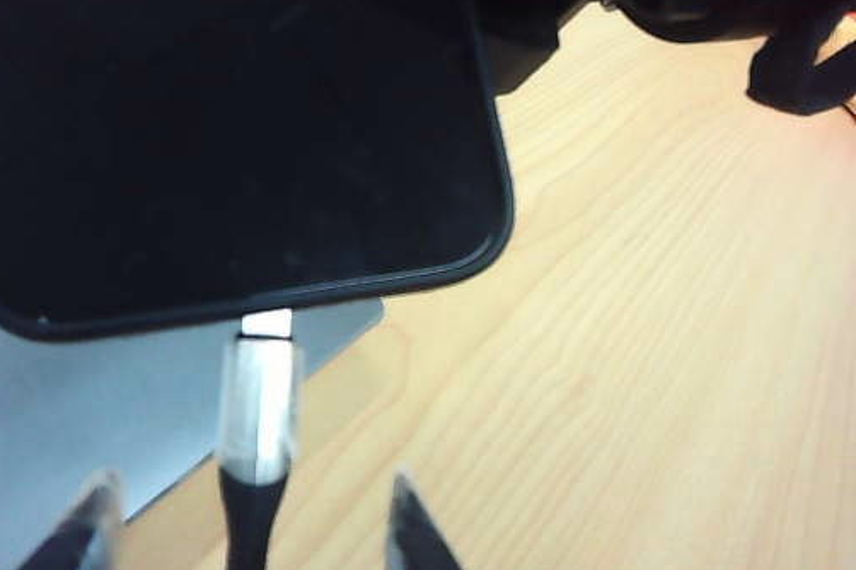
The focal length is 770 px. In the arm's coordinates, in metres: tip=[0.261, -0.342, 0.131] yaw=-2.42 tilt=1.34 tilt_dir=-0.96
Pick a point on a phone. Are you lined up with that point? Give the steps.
Phone: pixel (214, 120)
Where the gripper would land if lowered vertically: (213, 546)
Gap right in the image: about -0.017 m
Gap up in the image: about 0.046 m
Image right, in the arm's axes = (cos(yaw), sin(yaw)) = (cos(-2.42), sin(-2.42)) = (-0.751, -0.661)
Image up, in the arm's axes = (-sin(yaw), cos(yaw)) = (0.661, -0.751)
Move = gap right * image right + gap up * image up = -0.017 * (-0.751, -0.661) + 0.046 * (0.661, -0.751) = (0.043, -0.023) m
New position = tip + move = (0.261, -0.342) + (0.043, -0.023) = (0.304, -0.365) m
Distance to move = sqrt(0.043^2 + (-0.023)^2) = 0.049 m
Lined up (within 0.02 m)? 0.049 >= 0.02, so no
